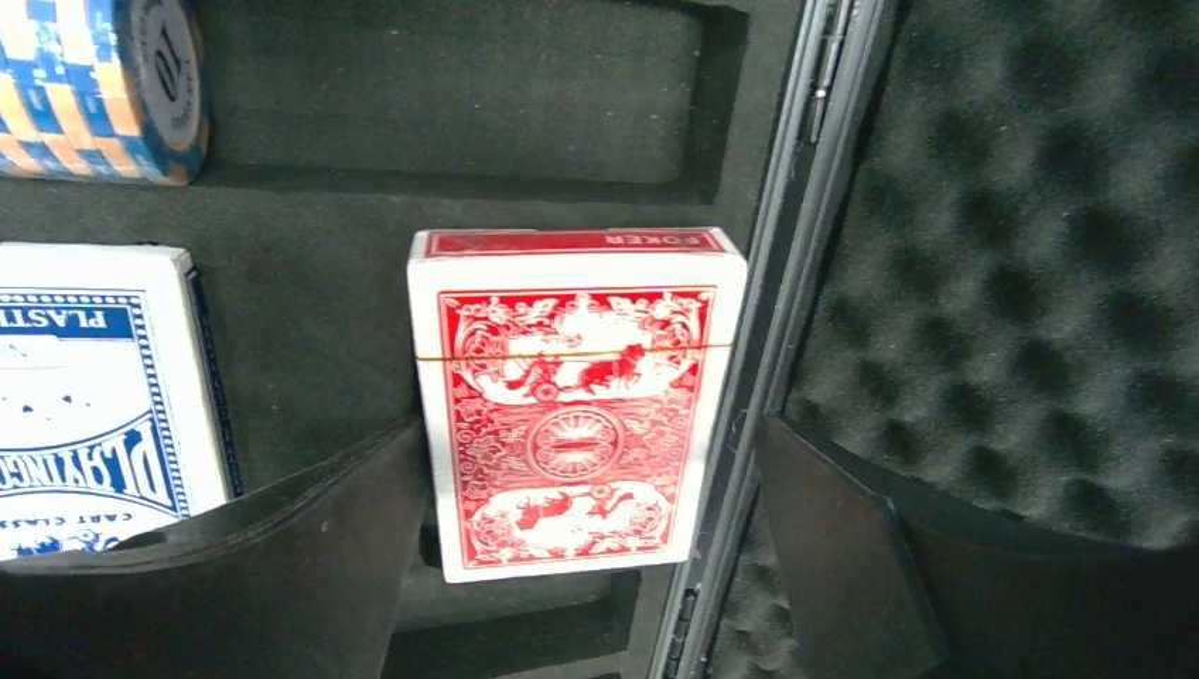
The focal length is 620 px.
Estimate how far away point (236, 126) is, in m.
0.12
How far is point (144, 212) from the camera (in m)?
0.11
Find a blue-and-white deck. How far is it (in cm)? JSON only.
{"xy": [92, 396], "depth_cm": 11.7}
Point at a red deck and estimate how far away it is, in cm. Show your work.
Position in the image: (573, 403)
Endpoints: (424, 407), (718, 404)
Apparent size = sqrt((718 - 424)^2 + (407 - 404)^2) = 294 px
Real size ≈ 6.6 cm
Distance from the camera = focal length * real size / apparent size = 620 * 6.6 / 294 = 13.9 cm
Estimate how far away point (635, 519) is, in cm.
15.8
